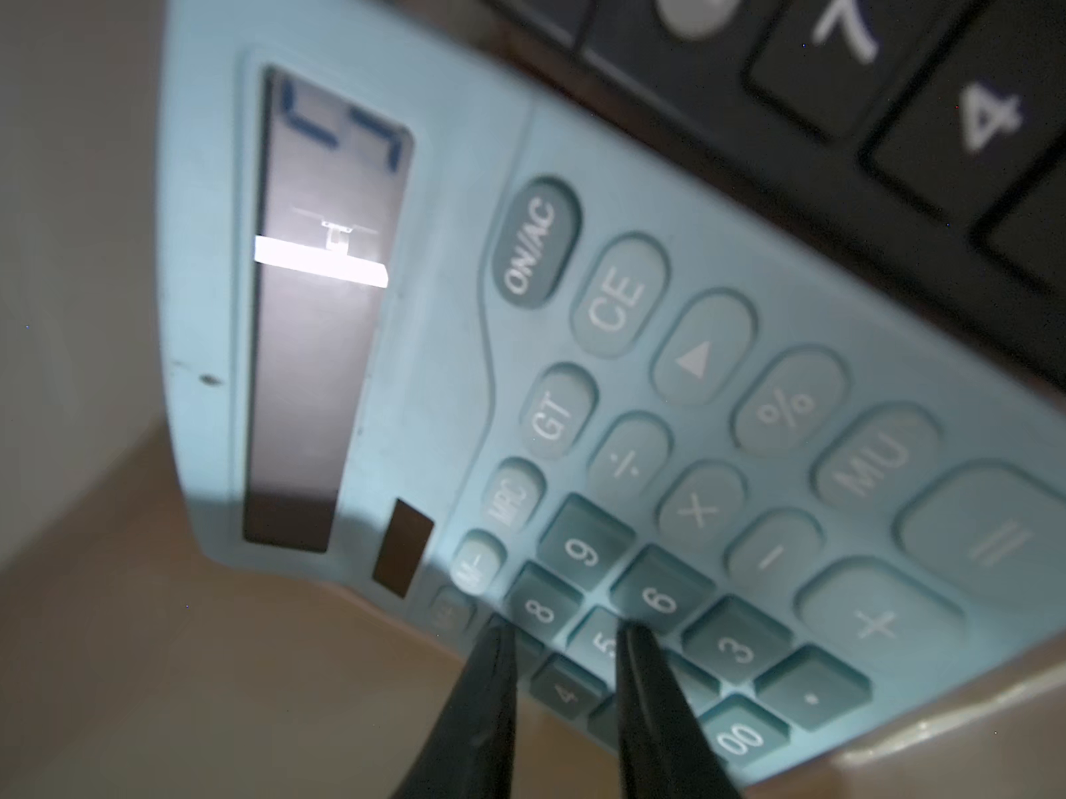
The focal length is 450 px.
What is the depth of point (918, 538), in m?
0.066
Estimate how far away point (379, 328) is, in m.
0.074
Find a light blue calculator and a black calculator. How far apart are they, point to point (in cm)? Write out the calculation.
Light blue calculator: pixel (650, 416), depth ≈ 6.9 cm
Black calculator: pixel (995, 137), depth ≈ 4.8 cm
Gap across the image ≈ 4.5 cm
Depth gap = 6.9 - 4.8 = 2.1 cm
Distance = sqrt(gap across the image^2 + depth gap^2) = sqrt(4.5^2 + 2.1^2) = 5.0 cm
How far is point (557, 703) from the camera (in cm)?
10.8
